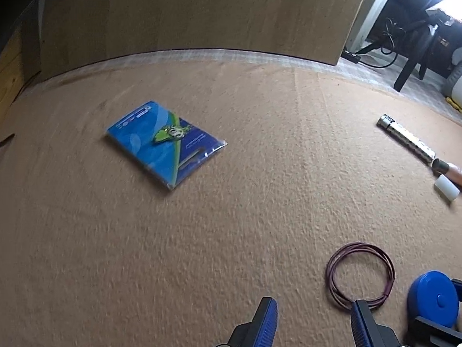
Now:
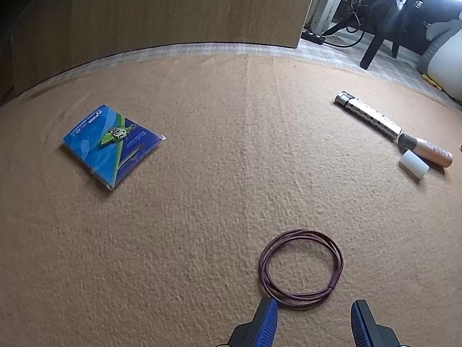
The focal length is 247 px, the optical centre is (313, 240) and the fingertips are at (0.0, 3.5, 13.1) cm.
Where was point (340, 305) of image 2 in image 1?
[392, 311]
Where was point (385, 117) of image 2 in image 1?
[421, 141]
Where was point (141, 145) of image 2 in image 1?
[202, 147]
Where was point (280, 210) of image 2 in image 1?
[341, 224]
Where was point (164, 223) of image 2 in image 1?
[232, 229]
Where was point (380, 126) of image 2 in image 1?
[417, 150]
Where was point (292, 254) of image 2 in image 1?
[353, 265]
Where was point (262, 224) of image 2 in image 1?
[327, 236]
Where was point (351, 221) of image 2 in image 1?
[399, 237]
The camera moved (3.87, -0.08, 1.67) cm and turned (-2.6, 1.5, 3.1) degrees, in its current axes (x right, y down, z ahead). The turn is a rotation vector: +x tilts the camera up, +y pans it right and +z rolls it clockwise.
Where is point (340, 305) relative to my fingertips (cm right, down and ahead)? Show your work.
In image 1: (392, 311)
Lens distortion: too large to triangulate
Estimated depth ≈ 15.5 cm
Right of the camera ≈ 1.8 cm
Down from the camera ≈ 4.2 cm
From the fingertips = (right, down, depth) − fingertips = (1.8, 4.2, 15.5) − (0.0, 3.5, 13.1) = (1.8, 0.7, 2.4) cm
If I closed now, would that point be between the fingertips? no
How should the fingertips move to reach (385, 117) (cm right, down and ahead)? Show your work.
In image 1: (421, 141)
Lens distortion: too large to triangulate
Estimated depth ≈ 24.7 cm
Right of the camera ≈ 8.2 cm
Down from the camera ≈ -14.0 cm
From the fingertips = (right, down, depth) − fingertips = (8.2, -14.0, 24.7) − (0.0, 3.5, 13.1) = (8.2, -17.5, 11.6) cm
If I closed now, would that point be between the fingertips? no
